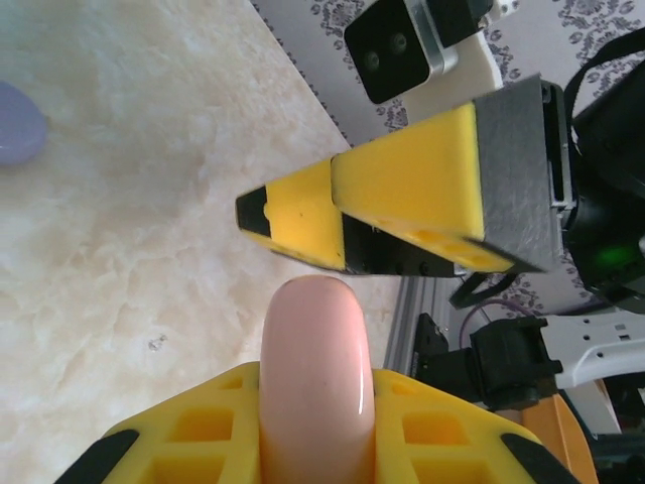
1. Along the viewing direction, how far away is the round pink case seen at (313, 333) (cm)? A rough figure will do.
7 cm
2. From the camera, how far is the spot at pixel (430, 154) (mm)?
101 mm
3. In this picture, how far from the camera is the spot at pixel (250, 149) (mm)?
402 mm
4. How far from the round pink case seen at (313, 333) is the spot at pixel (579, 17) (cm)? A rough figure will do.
63 cm
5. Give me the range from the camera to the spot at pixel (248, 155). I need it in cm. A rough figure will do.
40 cm
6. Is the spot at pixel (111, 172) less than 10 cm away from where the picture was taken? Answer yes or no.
No
